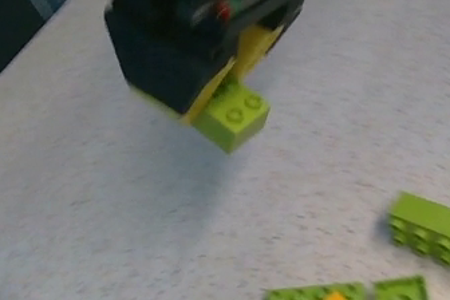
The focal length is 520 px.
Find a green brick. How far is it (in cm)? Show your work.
Location: (233, 111)
Edges: (212, 141), (255, 91)
Apparent size = √((255 - 212)² + (141 - 91)²) = 66 px
Real size ≈ 3.6 cm
Depth = focal length · real size / apparent size = 520 · 3.6 / 66 = 28.4 cm
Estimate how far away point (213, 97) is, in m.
0.282
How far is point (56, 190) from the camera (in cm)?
48.2
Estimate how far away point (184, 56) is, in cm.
22.7
